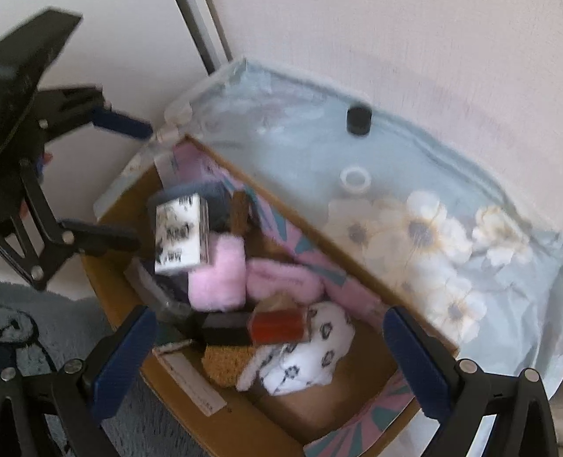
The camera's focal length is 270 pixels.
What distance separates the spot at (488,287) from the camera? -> 23.8 cm
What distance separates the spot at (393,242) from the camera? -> 28.6 cm
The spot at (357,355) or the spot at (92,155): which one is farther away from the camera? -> The spot at (92,155)
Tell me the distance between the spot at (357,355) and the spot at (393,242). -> 12.9 cm
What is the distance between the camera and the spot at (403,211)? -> 29.9 cm
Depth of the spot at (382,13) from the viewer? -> 22.1 cm
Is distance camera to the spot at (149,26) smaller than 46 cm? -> Yes
